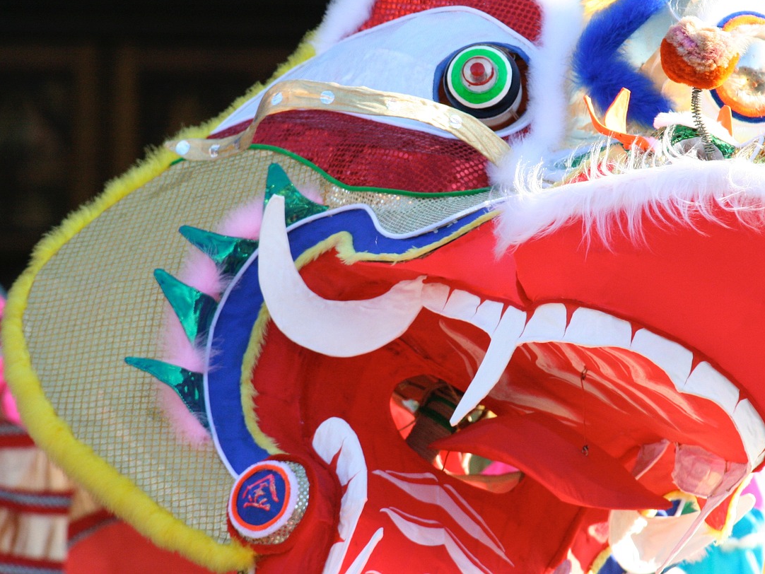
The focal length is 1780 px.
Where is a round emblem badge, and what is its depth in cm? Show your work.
Location: (269, 500)
Edges: (243, 538), (295, 463)
Size in the image = √((295 - 243)² + (538 - 463)²) = 91 px
Actual size ≈ 7.2 cm
Distance = focal length · actual size / size in the image = 1780 · 7.2 / 91 = 140.8 cm
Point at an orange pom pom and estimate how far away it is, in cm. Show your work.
Location: (698, 54)
Edges: (660, 44), (735, 63)
Size in the image = √((735 - 660)² + (63 - 44)²) = 77 px
Actual size ≈ 5.8 cm
Distance = focal length · actual size / size in the image = 1780 · 5.8 / 77 = 134.1 cm
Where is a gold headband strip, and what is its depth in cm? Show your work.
Location: (348, 104)
Edges: (166, 145), (503, 139)
Size in the image = √((503 - 166)² + (145 - 139)²) = 337 px
Actual size ≈ 29.2 cm
Distance = focal length · actual size / size in the image = 1780 · 29.2 / 337 = 154.2 cm
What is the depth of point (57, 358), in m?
1.578
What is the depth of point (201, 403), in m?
1.503
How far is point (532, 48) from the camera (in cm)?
154.6
